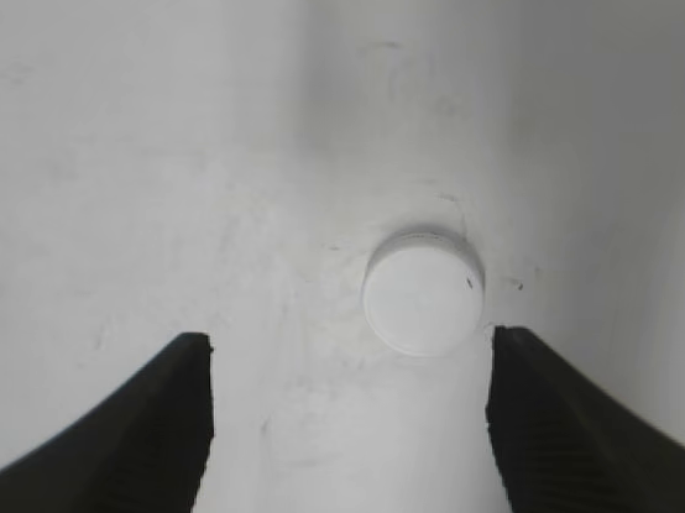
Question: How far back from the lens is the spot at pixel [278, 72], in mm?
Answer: 185 mm or so.

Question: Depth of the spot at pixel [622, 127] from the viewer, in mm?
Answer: It's roughly 174 mm from the lens.

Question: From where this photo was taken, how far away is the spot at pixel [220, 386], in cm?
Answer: It's about 22.7 cm away.

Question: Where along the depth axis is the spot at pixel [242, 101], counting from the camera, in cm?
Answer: It's about 19.0 cm away.

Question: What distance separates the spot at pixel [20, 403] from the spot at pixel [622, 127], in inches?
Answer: roughly 9.4 in

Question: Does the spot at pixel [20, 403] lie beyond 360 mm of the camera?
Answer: No

